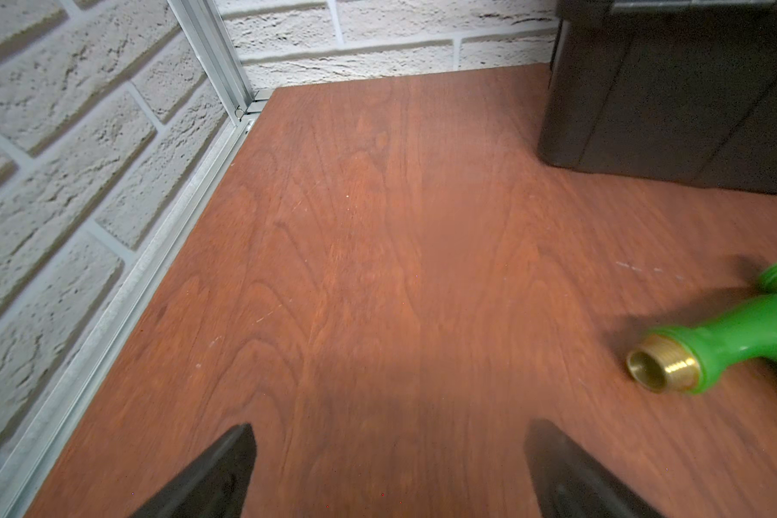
Determine whether the black toolbox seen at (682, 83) is positioned to the right of the gripper in the frame. Answer yes or no.

yes

Would the jaws have to travel up or down in the wrist-cam image to be aimed directly at the black toolbox? Use a full sentence.

To point right at the black toolbox, the image-frame shift for the gripper is up.

Along the direction of approach, how far does the black toolbox lie ahead of the tips? Report lengths in centimetres. Round it. Use a full sentence.

The remaining forward travel before the fingers are even with the black toolbox is 12 cm.

Before grasping the green fitting, does the gripper need to go left? Answer yes or no.

no

Along the gripper's forward direction, how far do the fingertips have left to the green fitting? Report lengths in centimetres. Round it. Use a full sentence.

Along the tool axis, the green fitting sits beyond the tool tip by 3 cm.

